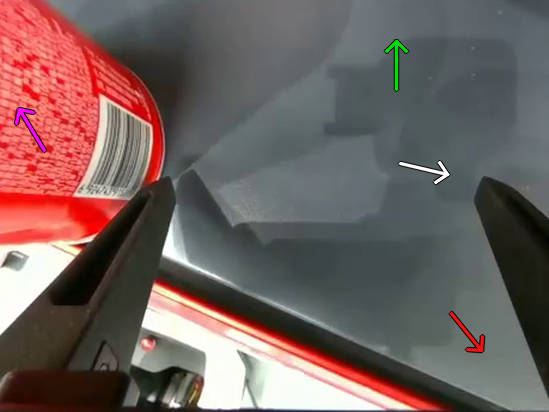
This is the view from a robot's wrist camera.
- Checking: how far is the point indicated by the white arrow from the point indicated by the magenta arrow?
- 13.1 cm.
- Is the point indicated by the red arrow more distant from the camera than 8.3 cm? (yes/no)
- Yes.
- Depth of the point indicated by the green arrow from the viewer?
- 14.7 cm.
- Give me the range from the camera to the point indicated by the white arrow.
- 14.3 cm.
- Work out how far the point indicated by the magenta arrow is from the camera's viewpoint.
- 8.2 cm.
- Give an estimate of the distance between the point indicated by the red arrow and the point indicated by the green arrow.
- 11.8 cm.
